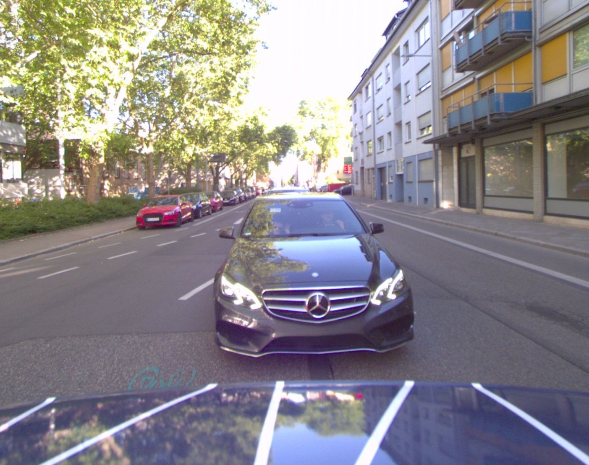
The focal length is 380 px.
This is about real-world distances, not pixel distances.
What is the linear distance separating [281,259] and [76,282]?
5.29 meters

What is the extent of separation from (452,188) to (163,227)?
49.9ft

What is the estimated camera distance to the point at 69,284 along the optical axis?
721cm

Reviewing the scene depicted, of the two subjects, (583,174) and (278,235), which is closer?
(278,235)

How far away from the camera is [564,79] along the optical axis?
11714 millimetres

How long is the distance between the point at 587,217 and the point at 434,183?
10209mm

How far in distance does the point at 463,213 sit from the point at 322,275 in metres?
17.4

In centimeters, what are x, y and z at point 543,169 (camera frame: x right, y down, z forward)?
(833, -216, 1302)

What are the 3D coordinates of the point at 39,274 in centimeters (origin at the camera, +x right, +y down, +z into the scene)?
(-557, 89, 827)

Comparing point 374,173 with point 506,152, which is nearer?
point 506,152

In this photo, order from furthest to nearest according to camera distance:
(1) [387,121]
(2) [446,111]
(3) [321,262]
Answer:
(1) [387,121], (2) [446,111], (3) [321,262]

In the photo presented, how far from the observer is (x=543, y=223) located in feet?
43.6

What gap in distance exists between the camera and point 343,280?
3.50 meters

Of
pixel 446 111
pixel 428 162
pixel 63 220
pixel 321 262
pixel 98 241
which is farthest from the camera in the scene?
pixel 428 162

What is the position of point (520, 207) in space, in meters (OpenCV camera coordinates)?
(8.38, -1.00, 14.56)

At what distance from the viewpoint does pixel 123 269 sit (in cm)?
848

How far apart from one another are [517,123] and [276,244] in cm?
1193

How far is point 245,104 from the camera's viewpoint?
31.3 metres

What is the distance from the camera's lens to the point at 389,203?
30.3 meters

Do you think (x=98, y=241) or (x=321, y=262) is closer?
(x=321, y=262)

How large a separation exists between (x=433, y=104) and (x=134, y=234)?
1734 cm

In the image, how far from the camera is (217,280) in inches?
151

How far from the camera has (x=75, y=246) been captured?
12063mm
